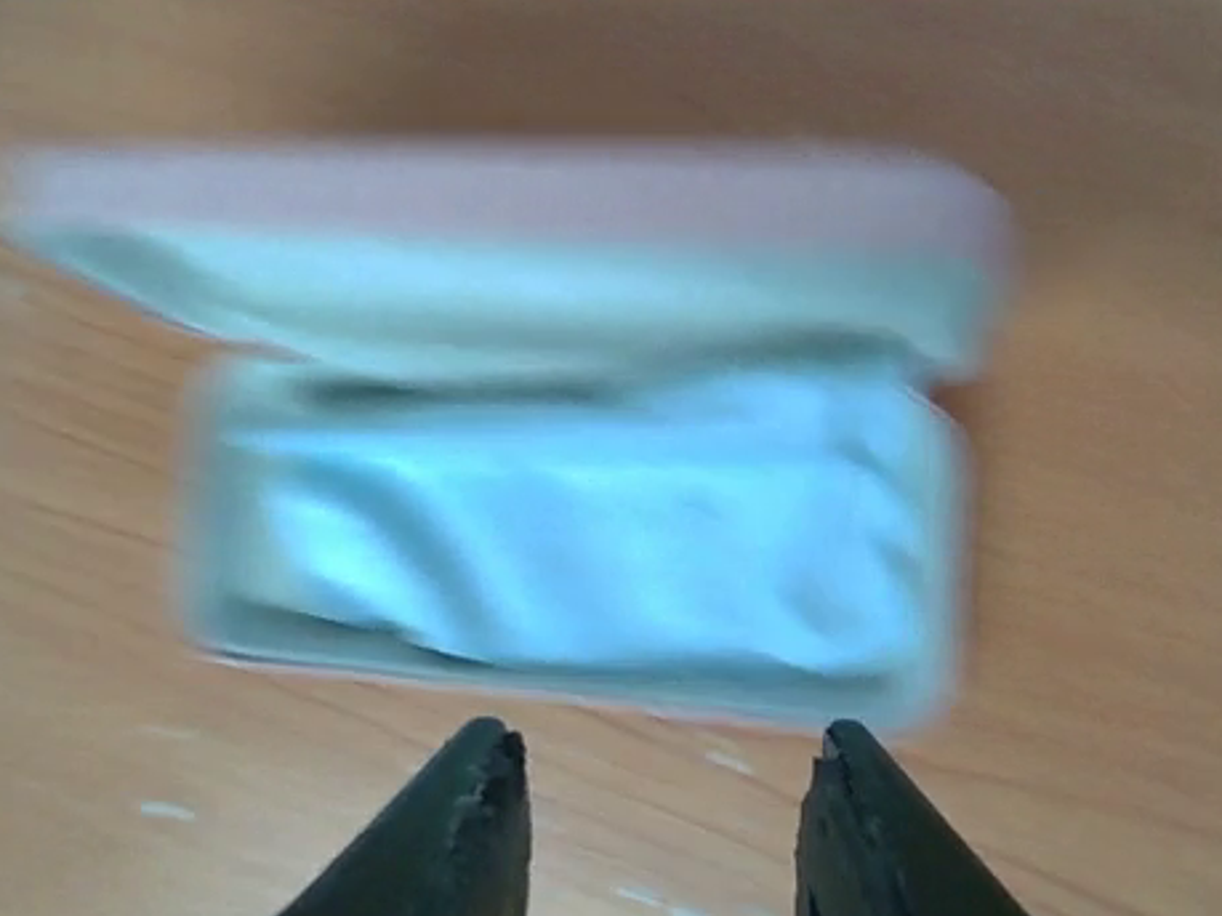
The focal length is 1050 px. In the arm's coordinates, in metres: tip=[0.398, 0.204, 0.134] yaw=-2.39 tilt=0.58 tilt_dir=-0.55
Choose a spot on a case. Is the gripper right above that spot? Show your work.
Case: pixel (560, 419)
Spot straight below the gripper: (773, 603)
Gap right in the picture ≈ -0.042 m
Gap up in the picture ≈ 0.038 m
Picture right, in the arm's axes = (cos(yaw), sin(yaw)) = (cos(-2.39), sin(-2.39)) = (-0.731, -0.683)
Picture up, in the arm's axes = (-sin(yaw), cos(yaw)) = (0.683, -0.731)
Move = gap right × picture right + gap up × picture up = -0.042 × (-0.731, -0.683) + 0.038 × (0.683, -0.731) = (0.057, 0.001) m
Target = tip + move = (0.398, 0.204) + (0.057, 0.001) = (0.455, 0.205) m
Distance to move = √(0.057² + 0.001²) = 0.057 m
Lined up (within 0.02 m)? 0.057 ≥ 0.02, so no
